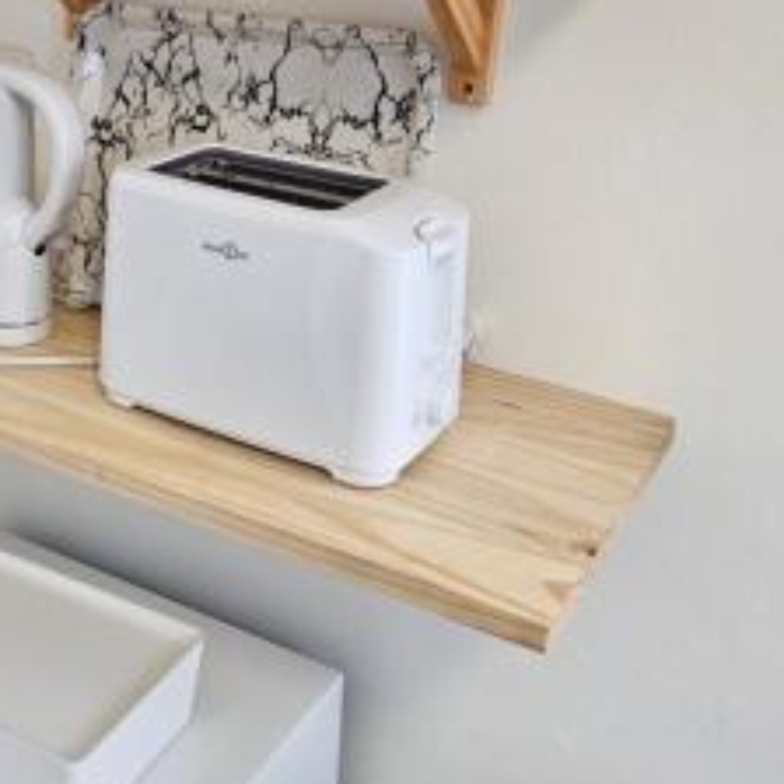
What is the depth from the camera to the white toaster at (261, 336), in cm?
87.5
